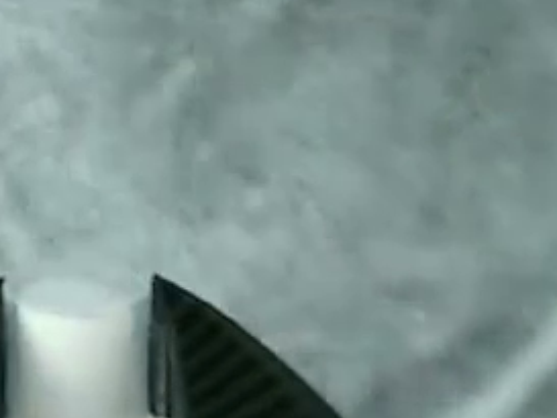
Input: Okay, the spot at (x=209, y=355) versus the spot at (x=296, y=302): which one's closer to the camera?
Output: The spot at (x=209, y=355) is closer.
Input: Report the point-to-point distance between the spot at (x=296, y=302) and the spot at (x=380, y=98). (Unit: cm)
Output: That's roughly 4.3 centimeters.
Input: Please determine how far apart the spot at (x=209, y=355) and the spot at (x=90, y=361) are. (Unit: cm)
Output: Roughly 1.7 centimeters.
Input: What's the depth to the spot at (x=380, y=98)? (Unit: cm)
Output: Depth: 17.7 centimeters.
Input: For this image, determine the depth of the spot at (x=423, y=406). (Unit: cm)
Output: Its depth is about 19.3 centimeters.
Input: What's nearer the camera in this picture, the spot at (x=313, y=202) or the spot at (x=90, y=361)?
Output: It looks like the spot at (x=90, y=361) is nearer.
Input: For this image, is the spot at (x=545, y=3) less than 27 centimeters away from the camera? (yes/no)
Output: yes
